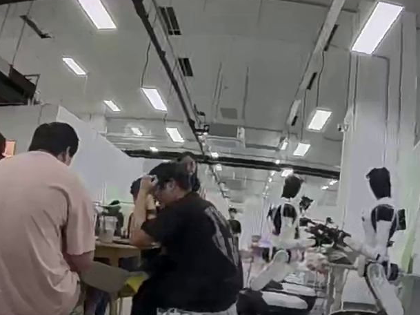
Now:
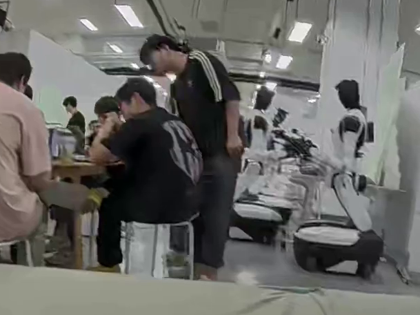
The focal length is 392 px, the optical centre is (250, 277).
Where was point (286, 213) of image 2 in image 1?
[311, 301]
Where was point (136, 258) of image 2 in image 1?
out of view
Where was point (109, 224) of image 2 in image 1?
[143, 309]
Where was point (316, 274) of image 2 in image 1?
out of view
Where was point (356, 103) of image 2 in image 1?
[387, 191]
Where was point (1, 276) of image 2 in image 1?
out of view
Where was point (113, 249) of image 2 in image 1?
out of view
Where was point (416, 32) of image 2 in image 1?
out of view
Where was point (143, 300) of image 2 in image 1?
out of view
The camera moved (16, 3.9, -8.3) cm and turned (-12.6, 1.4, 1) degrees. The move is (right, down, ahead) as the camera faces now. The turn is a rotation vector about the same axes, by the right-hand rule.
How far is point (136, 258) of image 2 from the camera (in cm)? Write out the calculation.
Match in image 1: out of view, so can't triangulate
Depth ≈ 218.9 cm
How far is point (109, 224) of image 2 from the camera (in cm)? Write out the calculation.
Match in image 1: (143, 309)
Lens distortion: too large to triangulate
Depth ≈ 220.7 cm
